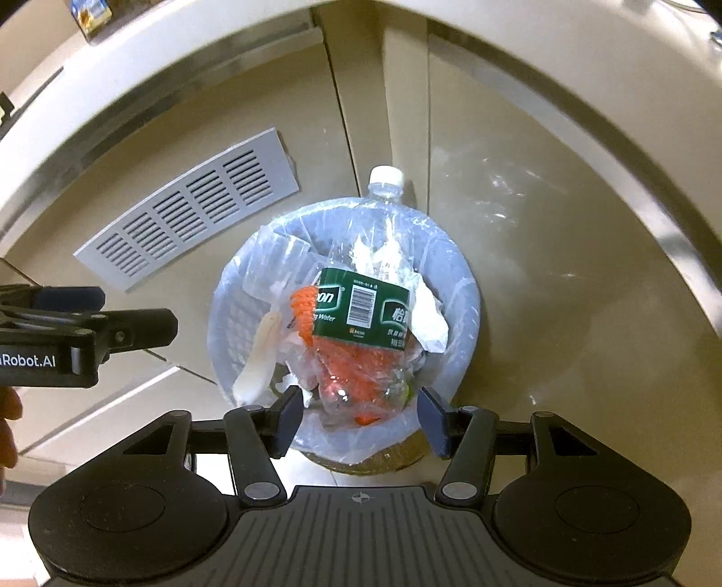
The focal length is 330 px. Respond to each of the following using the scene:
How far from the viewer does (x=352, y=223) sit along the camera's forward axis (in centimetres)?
31.8

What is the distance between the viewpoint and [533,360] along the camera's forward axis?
0.243m

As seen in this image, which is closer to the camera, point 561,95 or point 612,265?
point 561,95

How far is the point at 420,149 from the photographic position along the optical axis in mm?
253

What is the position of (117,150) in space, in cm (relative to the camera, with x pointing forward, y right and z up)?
(17.6, -17.5, 11.9)

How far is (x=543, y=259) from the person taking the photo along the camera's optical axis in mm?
179

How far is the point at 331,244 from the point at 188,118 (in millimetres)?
182

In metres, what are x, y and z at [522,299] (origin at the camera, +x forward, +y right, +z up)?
(0.222, 0.117, 0.011)

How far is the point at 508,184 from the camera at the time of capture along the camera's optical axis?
17.5 centimetres

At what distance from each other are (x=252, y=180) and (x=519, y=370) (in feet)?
0.948

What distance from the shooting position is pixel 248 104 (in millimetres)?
206

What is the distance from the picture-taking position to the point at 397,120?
25.9cm

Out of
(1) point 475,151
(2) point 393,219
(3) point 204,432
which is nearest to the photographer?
(3) point 204,432

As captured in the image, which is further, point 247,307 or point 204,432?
point 247,307

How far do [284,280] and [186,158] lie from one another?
0.148 meters

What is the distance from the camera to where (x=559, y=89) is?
94 millimetres

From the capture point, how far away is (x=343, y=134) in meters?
0.271

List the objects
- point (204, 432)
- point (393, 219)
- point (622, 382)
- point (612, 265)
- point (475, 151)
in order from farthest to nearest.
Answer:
point (393, 219)
point (475, 151)
point (622, 382)
point (612, 265)
point (204, 432)

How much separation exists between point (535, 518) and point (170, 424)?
88 mm

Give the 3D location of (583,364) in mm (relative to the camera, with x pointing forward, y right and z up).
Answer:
(181, 144, -32)

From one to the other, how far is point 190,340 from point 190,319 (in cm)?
5.6

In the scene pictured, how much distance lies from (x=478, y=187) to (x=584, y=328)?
115mm

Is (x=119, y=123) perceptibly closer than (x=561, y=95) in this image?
No
